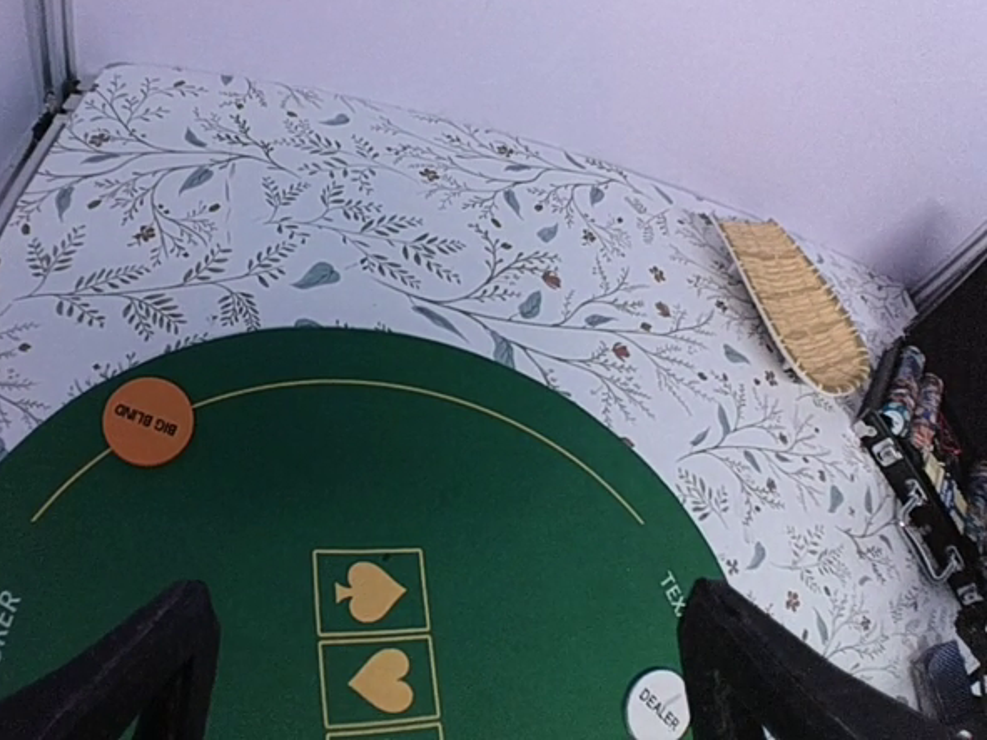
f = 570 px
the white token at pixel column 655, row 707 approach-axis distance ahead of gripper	8.1cm
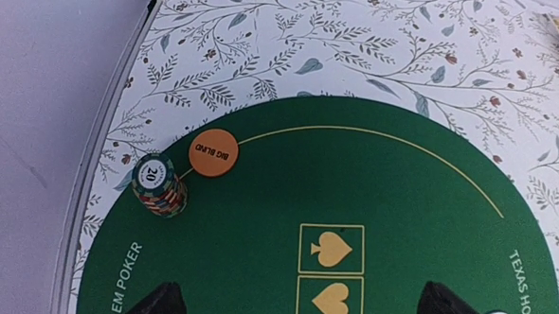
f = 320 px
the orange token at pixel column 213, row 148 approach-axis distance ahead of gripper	20.4cm
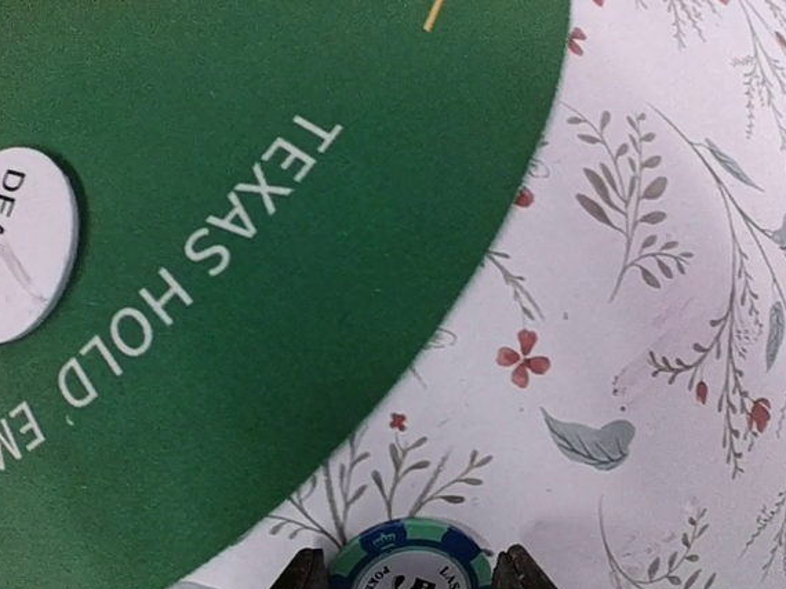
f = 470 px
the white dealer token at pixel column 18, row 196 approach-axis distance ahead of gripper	2.4cm
